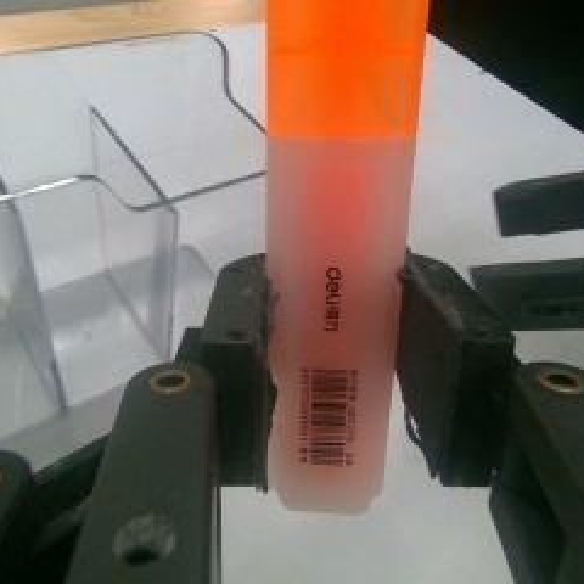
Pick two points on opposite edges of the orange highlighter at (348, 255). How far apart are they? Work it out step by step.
Actual span ≈ 2.3 cm
Opposite edges: (268, 255), (402, 256)
Apparent span = √((402 - 268)² + (256 - 255)²) = 134 px
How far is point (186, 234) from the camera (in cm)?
15.7
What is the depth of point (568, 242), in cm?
31.1
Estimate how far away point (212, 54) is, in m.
0.180
